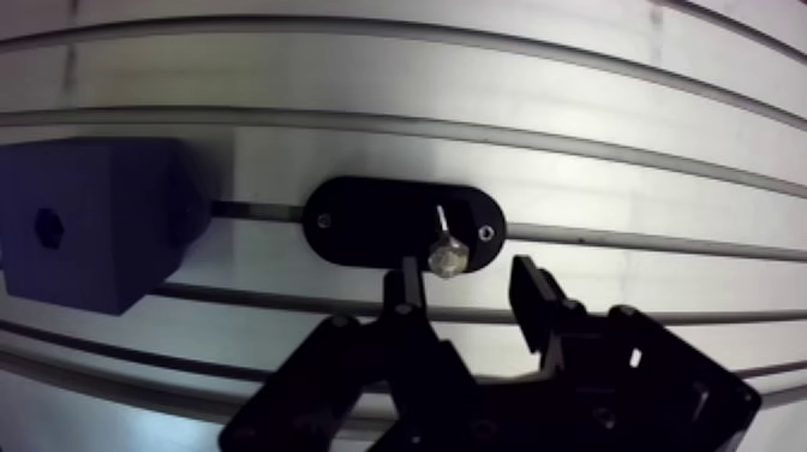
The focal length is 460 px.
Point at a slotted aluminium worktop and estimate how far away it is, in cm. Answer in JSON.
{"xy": [626, 146], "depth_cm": 23.3}
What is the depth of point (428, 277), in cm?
24.9
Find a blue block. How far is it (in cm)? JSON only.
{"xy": [101, 221], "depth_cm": 16.6}
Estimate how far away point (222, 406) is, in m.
0.263
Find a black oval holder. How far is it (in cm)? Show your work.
Position in the image: (372, 221)
Edges: (302, 217), (505, 233)
Apparent size = √((505 - 302)² + (233 - 217)²) = 204 px
Physical size ≈ 10.3 cm
Depth = focal length × physical size / apparent size = 460 × 10.3 / 204 = 23.2 cm
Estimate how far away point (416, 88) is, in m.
0.225
